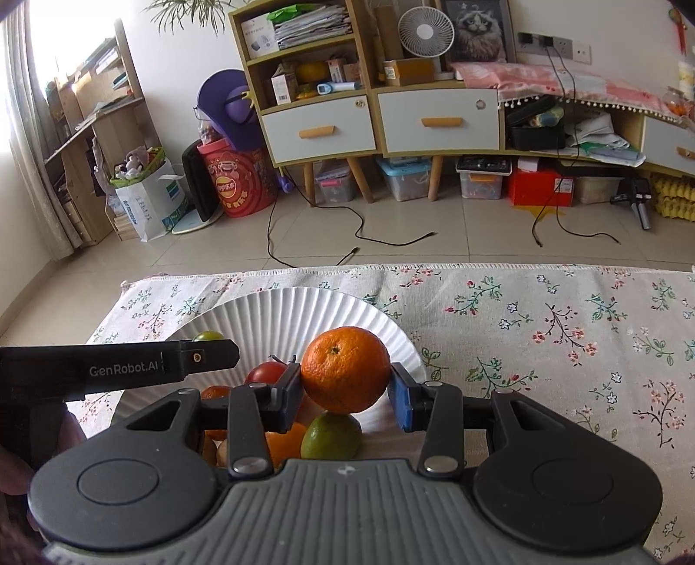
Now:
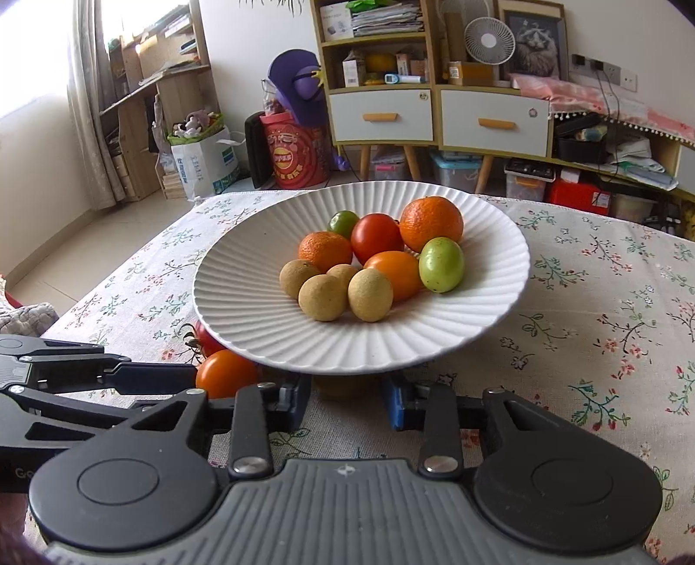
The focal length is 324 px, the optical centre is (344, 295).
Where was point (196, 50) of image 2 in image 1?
[128, 84]
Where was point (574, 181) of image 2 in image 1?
[533, 169]
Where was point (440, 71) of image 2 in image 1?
[376, 73]
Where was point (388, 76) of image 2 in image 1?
[320, 87]
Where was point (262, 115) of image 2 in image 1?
[199, 145]
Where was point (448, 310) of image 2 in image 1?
hidden
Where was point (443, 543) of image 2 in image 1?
on the gripper
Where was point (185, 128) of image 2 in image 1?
[125, 169]
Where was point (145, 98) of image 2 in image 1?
[87, 139]
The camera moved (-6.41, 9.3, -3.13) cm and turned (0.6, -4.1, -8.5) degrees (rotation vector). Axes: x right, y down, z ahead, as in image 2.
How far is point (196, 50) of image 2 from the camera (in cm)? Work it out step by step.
In image 1: (128, 84)
Lens distortion: too large to triangulate
Depth ~ 125.1 cm
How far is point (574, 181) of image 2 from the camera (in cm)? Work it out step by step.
In image 1: (533, 169)
Lens distortion: too large to triangulate
Depth ~ 84.1 cm
